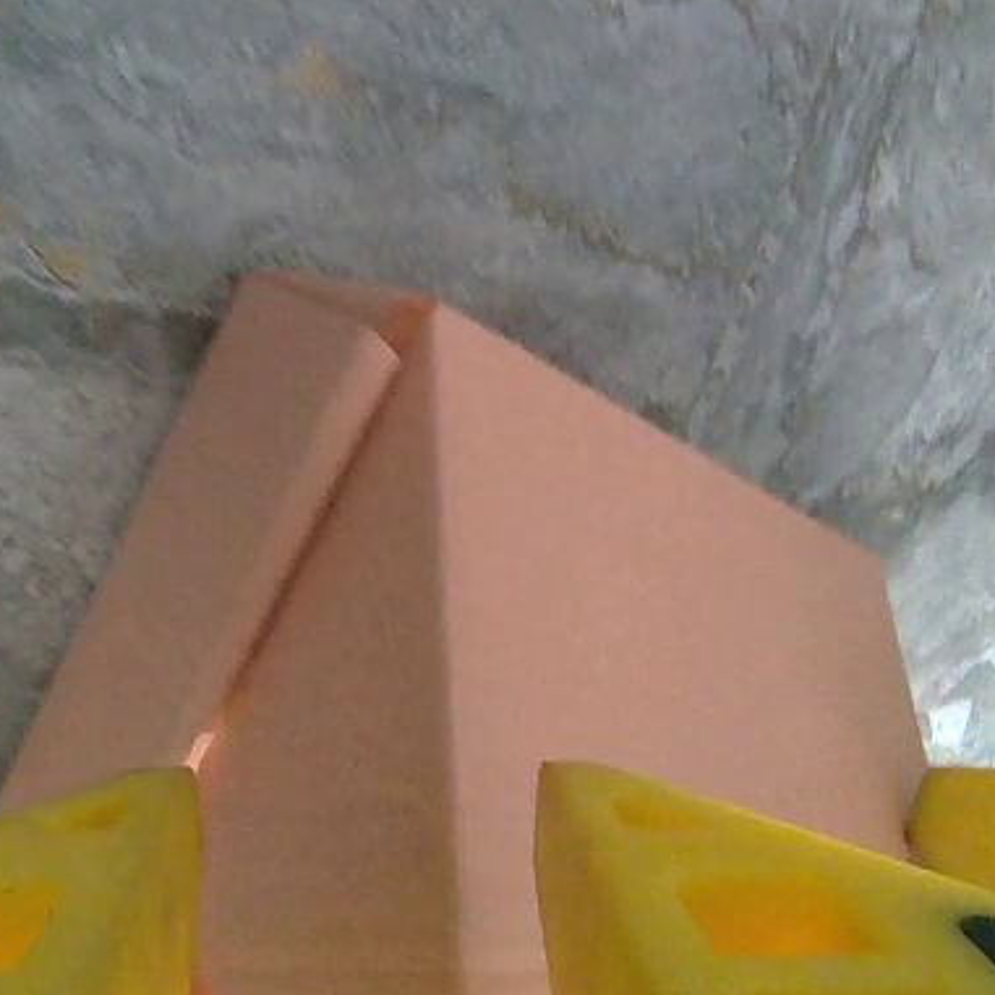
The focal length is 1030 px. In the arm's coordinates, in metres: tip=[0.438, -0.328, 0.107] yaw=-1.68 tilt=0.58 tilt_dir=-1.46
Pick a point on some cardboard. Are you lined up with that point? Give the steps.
Cardboard: pixel (416, 570)
Where the gripper would land: (74, 515)
Error right in the picture ≈ 0.024 m
Error up in the picture ≈ 0.009 m (measured in the arm's xy plane; from this camera angle, the point appears below the landing spot)
Picture right, in the arm's axes = (cos(yaw), sin(yaw)) = (cos(-1.68), sin(-1.68)) = (-0.109, -0.994)
Picture up, in the arm's axes = (-sin(yaw), cos(yaw)) = (0.994, -0.109)
Move = error right × picture right + error up × picture up = 0.024 × (-0.109, -0.994) + 0.009 × (0.994, -0.109) = (0.006, -0.025) m
Target = tip + move = (0.438, -0.328) + (0.006, -0.025) = (0.444, -0.353) m
Distance to move = √(0.006² + (-0.025)²) = 0.026 m
Lined up (within 0.02 m)? 0.026 ≥ 0.02, so no
